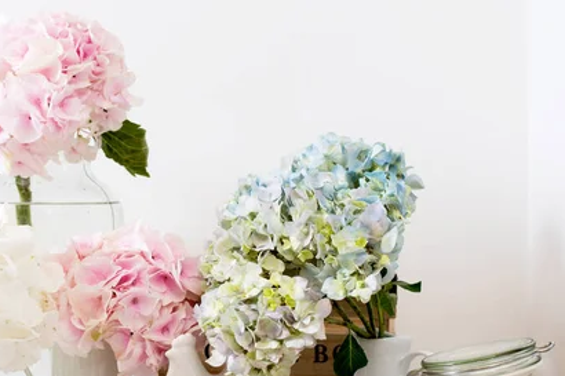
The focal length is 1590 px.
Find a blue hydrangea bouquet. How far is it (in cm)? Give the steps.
Pixel: (306, 258)
Edges: (226, 368), (389, 150)
Apparent size = sqrt((389 - 226)**2 + (368 - 150)**2) = 272 px
Physical size ~ 24.3 cm
Distance from the camera = focal length * physical size / apparent size = 1590 * 24.3 / 272 = 142.0 cm
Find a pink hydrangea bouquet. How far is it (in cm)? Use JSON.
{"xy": [26, 99], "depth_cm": 144.3}
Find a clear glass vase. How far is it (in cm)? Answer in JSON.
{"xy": [51, 233], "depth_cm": 160.8}
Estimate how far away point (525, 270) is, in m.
1.79
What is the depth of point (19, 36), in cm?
145.4
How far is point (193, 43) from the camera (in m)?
1.80
